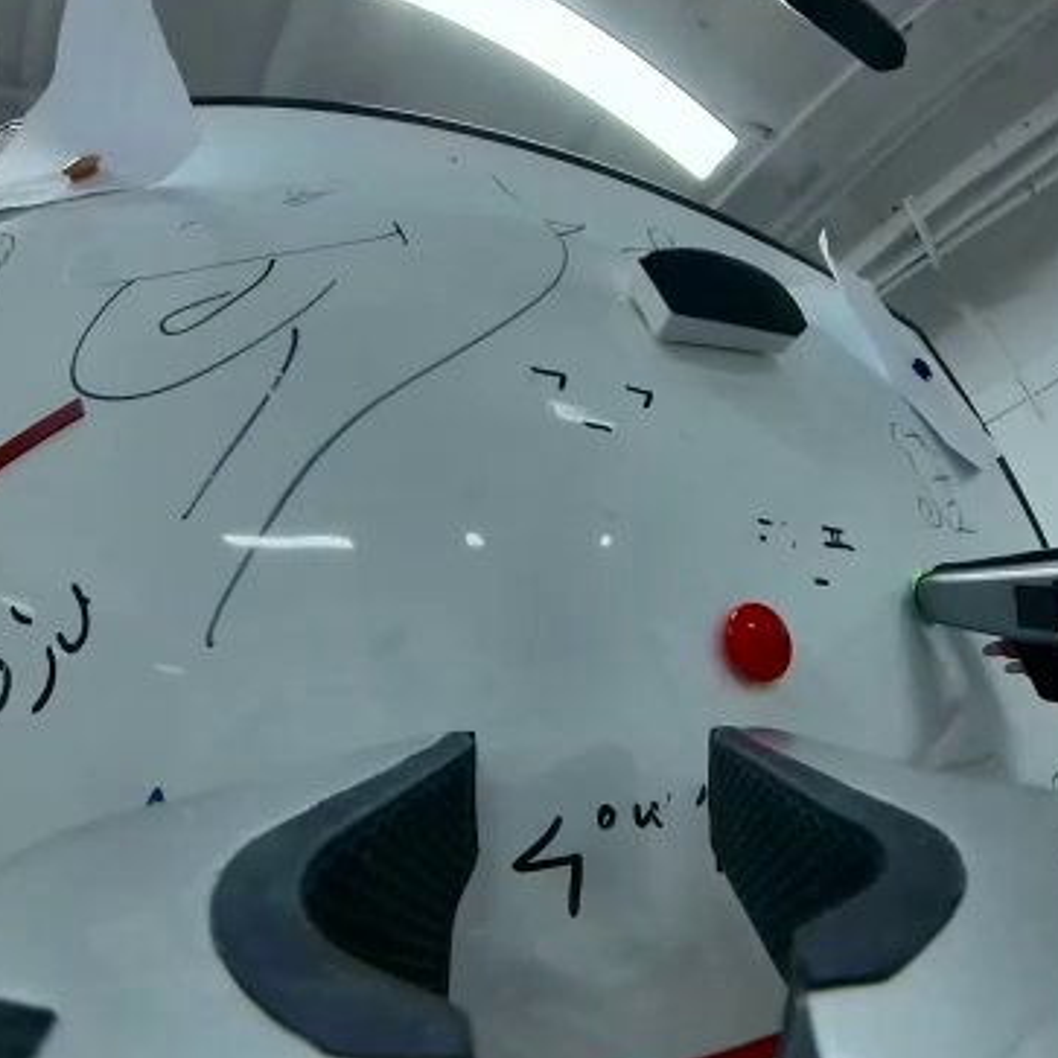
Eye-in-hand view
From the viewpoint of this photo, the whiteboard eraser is 222 millimetres away.
